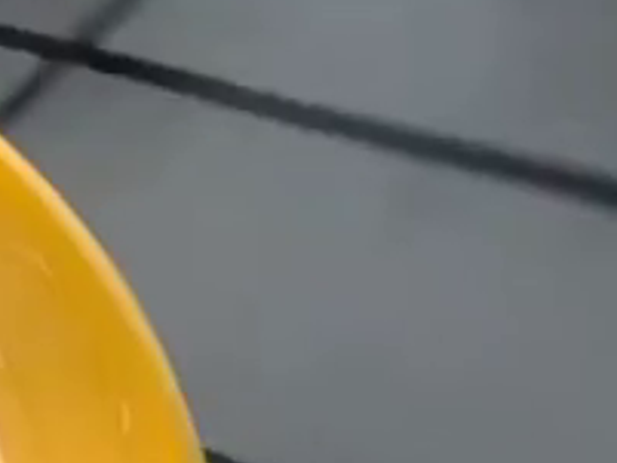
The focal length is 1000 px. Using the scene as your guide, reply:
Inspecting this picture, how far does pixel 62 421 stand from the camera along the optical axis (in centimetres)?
12.4

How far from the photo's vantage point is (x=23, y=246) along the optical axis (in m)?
0.12

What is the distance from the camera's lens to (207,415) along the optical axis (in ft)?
5.52

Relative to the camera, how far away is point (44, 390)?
12.4cm

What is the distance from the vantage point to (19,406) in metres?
0.13
